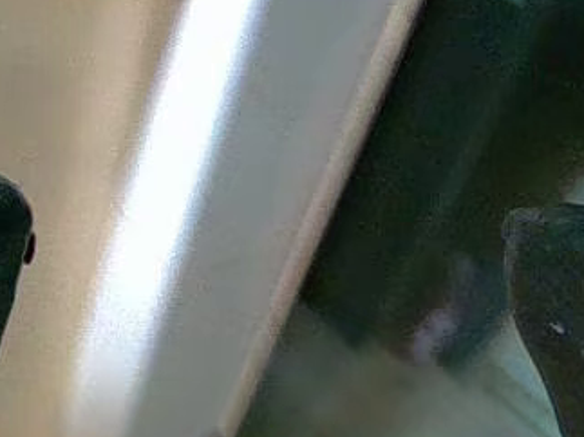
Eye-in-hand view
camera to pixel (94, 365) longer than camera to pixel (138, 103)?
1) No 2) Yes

2

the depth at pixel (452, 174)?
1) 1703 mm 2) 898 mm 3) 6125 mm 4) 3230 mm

2

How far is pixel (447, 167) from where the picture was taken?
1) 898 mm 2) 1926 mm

1

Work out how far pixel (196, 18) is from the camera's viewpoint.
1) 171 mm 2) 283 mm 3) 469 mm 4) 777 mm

3

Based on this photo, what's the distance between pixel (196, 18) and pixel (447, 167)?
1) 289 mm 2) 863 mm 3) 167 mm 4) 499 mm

4

